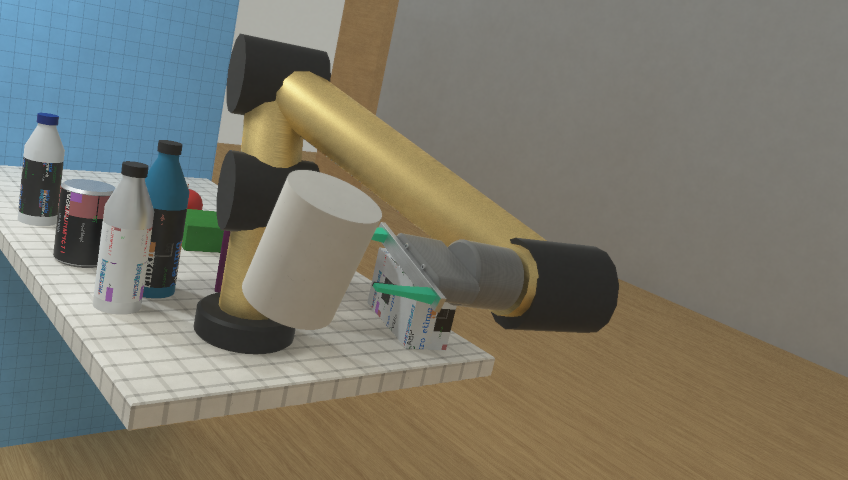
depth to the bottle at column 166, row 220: 1.003 metres
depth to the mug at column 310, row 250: 0.600 metres
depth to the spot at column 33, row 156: 1.177 metres
